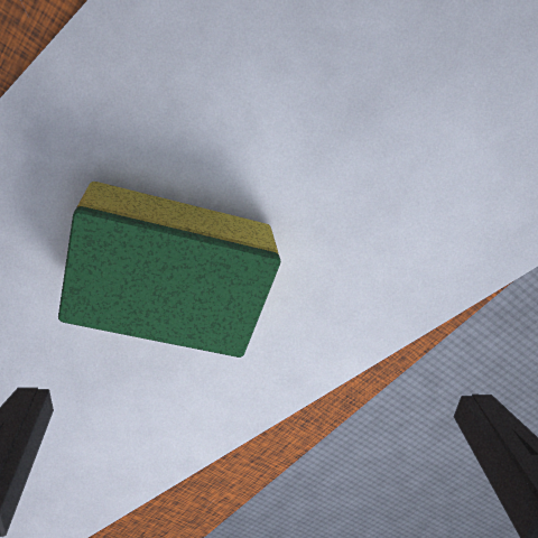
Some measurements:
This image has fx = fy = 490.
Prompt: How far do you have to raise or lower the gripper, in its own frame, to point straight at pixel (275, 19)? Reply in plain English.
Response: Relative to where the jaws point in the wrist view, pixel (275, 19) is 2.5 inches up.

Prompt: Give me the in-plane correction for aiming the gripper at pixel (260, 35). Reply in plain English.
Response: To center pixel (260, 35) on the tool axis, the gripper moves 0.4 inches right and 2.3 inches up.

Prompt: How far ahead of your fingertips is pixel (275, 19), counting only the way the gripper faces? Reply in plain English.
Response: Along where the gripper points, the separation between its tips and pixel (275, 19) is 5.9 inches.

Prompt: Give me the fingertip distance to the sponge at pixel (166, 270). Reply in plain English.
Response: From the end effector fingertips to the sponge at pixel (166, 270) it is 4.8 inches.

